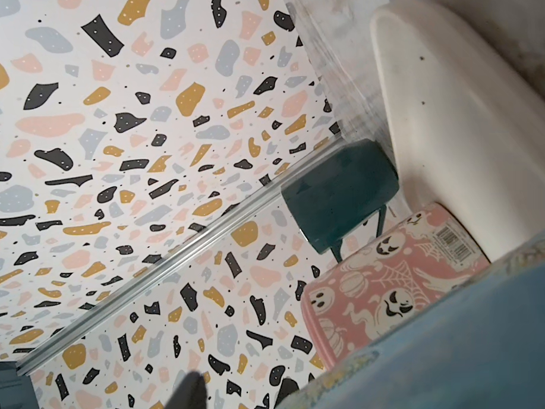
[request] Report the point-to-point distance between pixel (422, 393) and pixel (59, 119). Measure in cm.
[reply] about 55.3 cm
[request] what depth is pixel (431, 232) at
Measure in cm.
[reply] about 25.8 cm
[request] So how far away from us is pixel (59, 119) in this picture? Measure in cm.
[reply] about 51.6 cm
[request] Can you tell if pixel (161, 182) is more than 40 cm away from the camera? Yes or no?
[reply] yes
